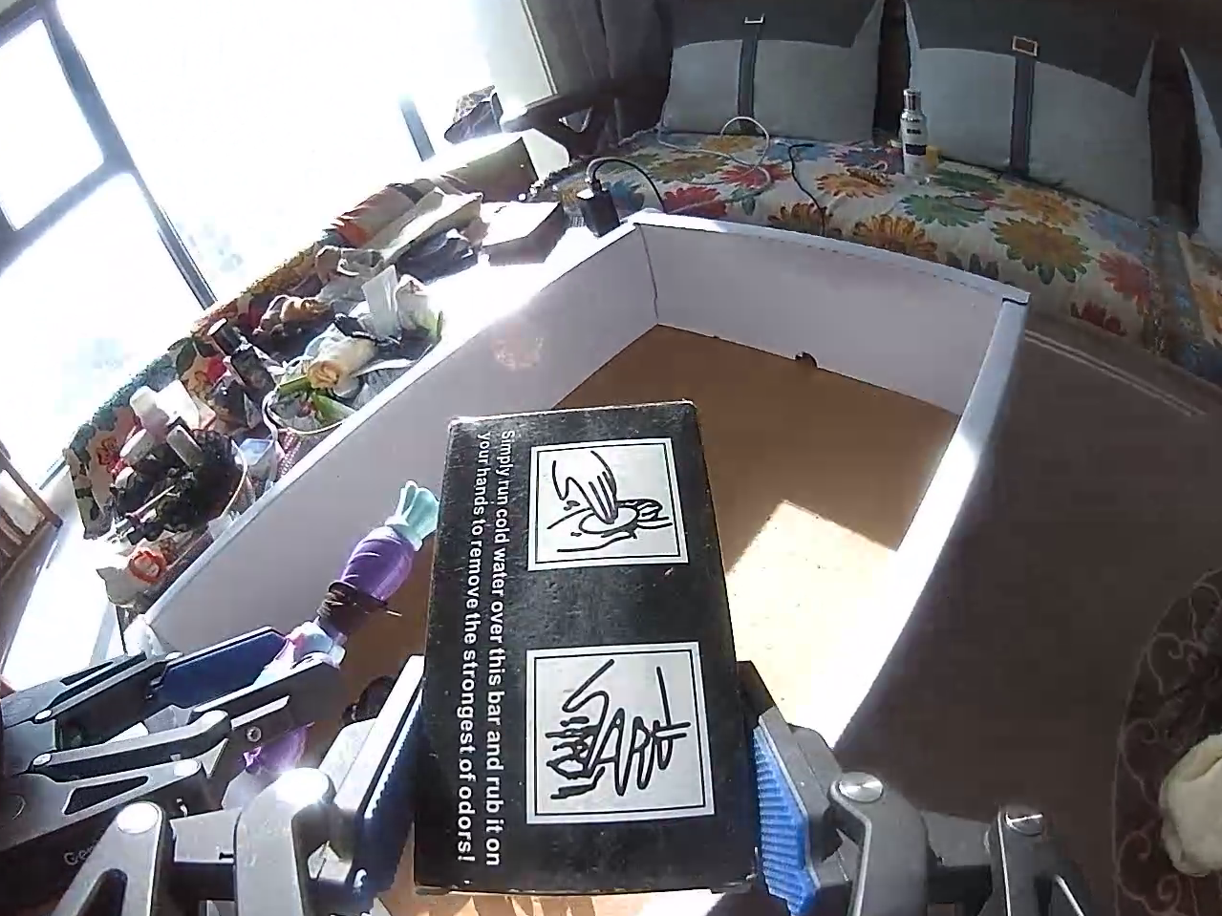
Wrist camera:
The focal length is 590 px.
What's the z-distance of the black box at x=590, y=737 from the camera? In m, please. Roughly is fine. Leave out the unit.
0.10

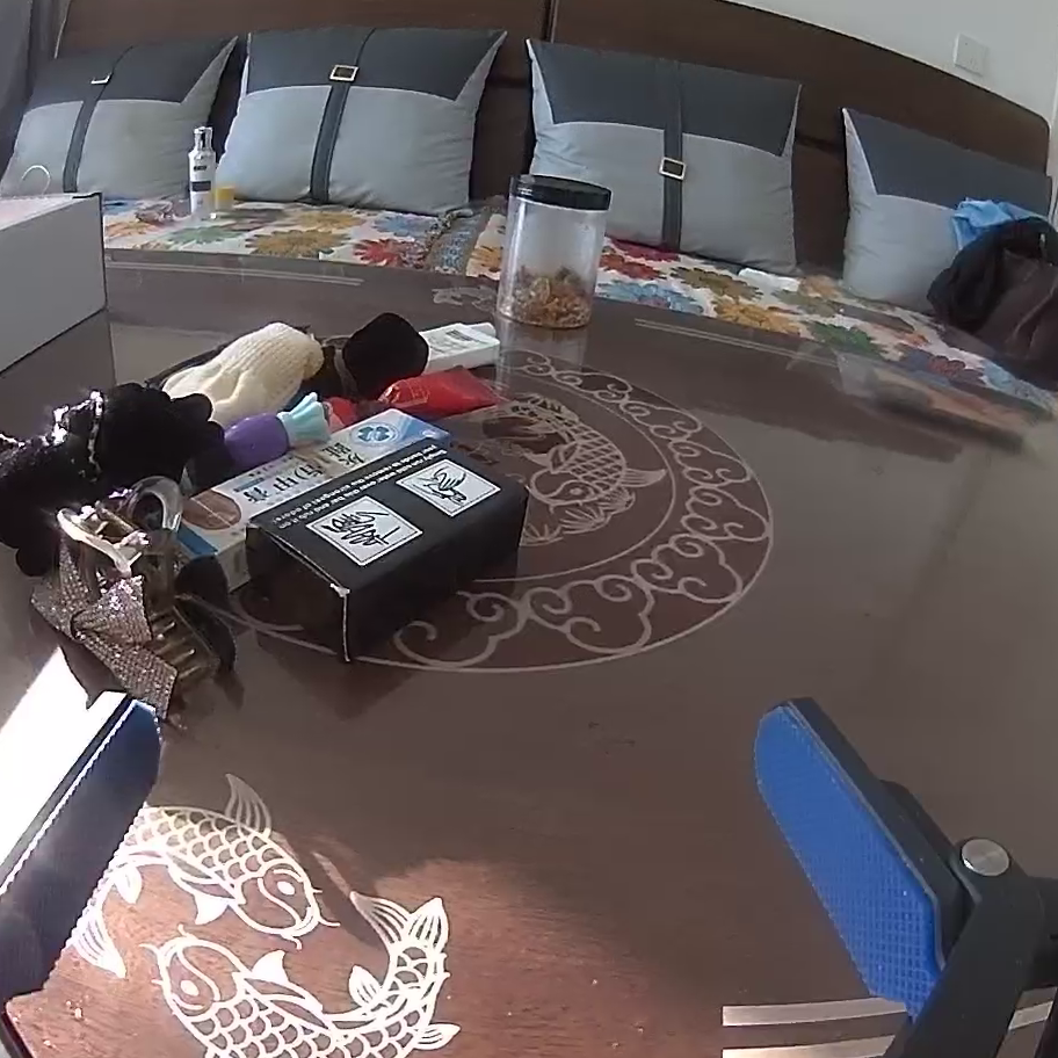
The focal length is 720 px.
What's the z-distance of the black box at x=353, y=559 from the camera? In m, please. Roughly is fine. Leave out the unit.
0.24

